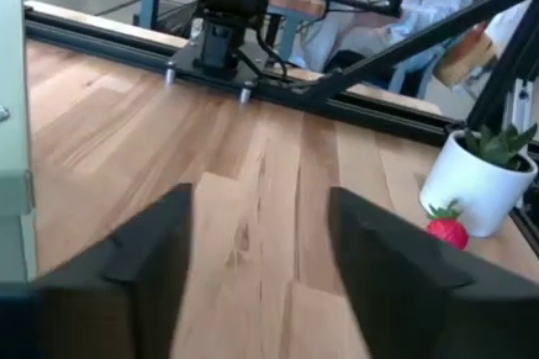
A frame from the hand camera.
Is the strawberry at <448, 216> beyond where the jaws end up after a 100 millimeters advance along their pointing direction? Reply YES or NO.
YES
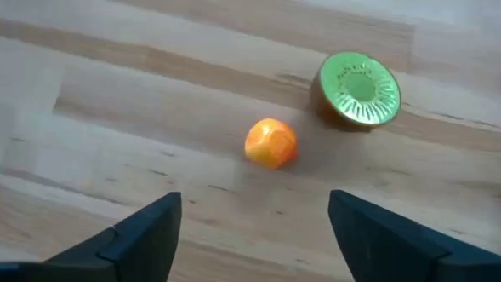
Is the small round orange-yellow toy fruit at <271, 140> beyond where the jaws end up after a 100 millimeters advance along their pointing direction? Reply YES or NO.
NO
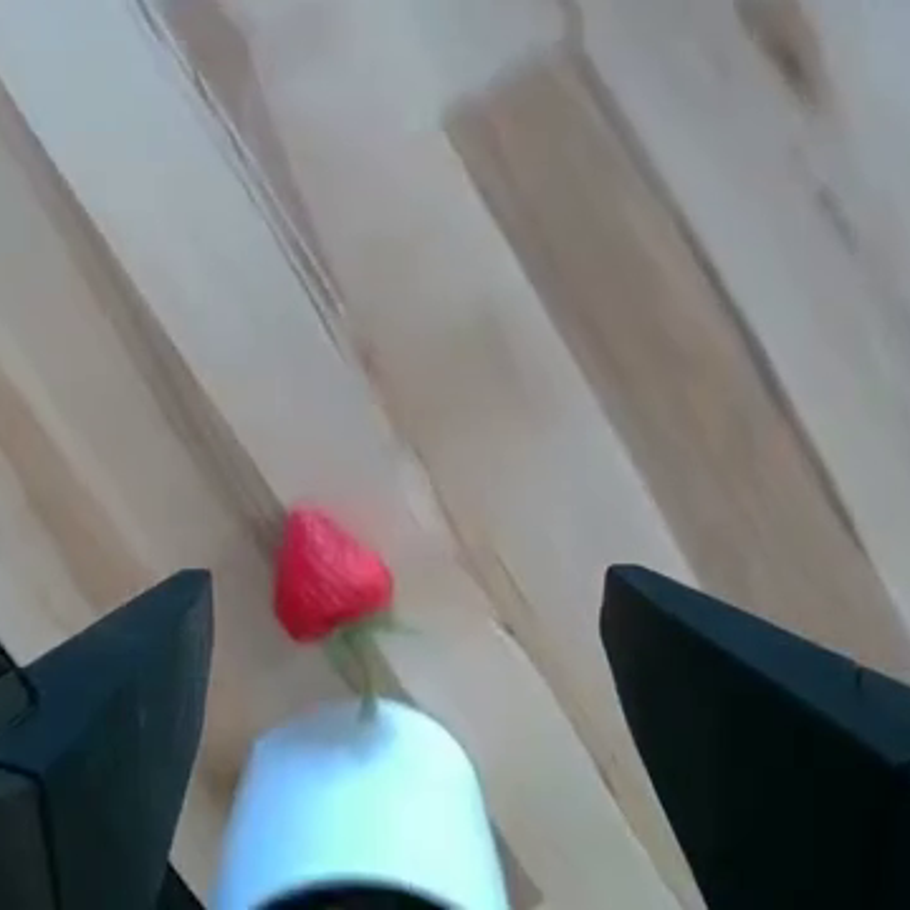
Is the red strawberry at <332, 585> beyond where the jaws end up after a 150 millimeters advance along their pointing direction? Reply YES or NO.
NO
